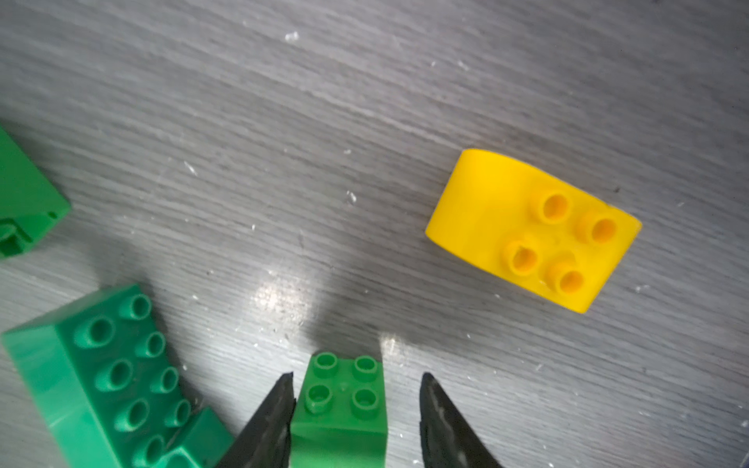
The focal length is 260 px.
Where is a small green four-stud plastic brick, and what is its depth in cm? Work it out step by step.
Pixel: (342, 404)
Edges: (295, 409), (386, 409)
Span in the image = 386 - 295 = 91 px
True span ≈ 3.0 cm
Depth = focal length · true span / span in the image = 260 · 3.0 / 91 = 8.6 cm
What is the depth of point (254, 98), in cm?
9.2
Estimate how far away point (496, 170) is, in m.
0.078
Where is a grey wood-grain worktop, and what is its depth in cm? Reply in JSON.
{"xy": [365, 101], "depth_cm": 9.0}
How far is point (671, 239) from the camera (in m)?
0.095
